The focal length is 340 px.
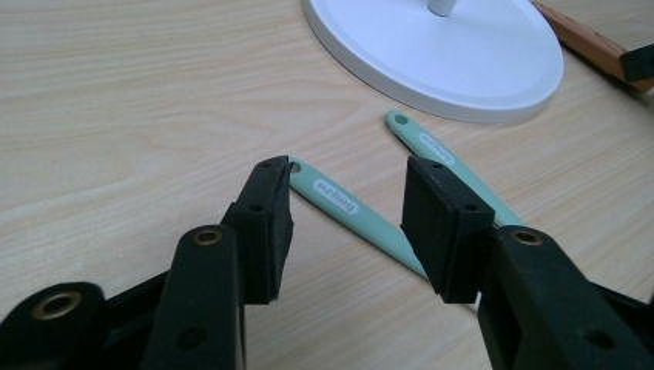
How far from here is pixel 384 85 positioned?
20.5cm

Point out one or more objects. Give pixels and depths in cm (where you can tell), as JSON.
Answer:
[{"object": "mint-handled brush", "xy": [340, 202], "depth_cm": 15.5}, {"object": "mint-handled spatula", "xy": [440, 154]}]

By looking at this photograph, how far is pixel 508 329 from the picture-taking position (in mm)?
68

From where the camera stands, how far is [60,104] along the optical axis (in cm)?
15.7

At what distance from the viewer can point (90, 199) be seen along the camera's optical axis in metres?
0.138

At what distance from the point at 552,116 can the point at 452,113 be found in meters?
0.090

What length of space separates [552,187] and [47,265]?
10.05 inches

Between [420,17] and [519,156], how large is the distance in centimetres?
12.3

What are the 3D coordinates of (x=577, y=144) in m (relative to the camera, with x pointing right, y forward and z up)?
(0.173, 0.229, 0.028)

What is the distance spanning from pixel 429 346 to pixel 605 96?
10.35 inches

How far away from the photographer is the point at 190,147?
161 millimetres

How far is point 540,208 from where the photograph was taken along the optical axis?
7.52 inches

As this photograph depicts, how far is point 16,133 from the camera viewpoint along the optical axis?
14.5 centimetres

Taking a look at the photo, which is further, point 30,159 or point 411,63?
point 411,63

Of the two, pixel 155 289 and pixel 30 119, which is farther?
pixel 30 119

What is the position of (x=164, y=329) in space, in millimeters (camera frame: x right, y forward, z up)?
(-25, 51, -22)

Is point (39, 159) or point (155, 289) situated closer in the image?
point (155, 289)

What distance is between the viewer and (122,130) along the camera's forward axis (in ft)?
0.517
